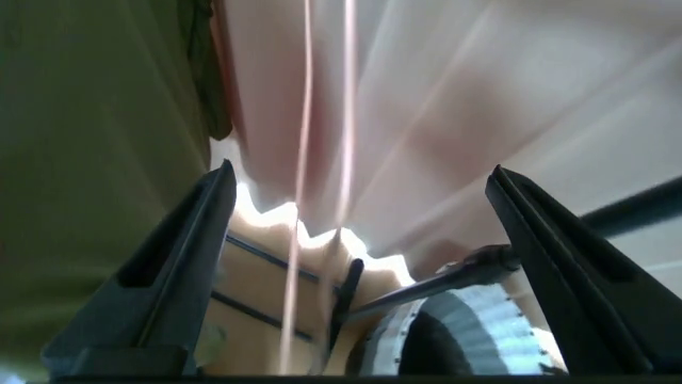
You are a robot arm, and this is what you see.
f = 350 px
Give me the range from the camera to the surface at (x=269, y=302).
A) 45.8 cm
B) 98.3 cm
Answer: B
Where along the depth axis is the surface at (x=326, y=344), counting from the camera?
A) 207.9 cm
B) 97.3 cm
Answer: B
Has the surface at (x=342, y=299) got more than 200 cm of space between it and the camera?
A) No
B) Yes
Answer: A
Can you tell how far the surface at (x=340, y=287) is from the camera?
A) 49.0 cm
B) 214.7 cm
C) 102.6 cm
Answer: C
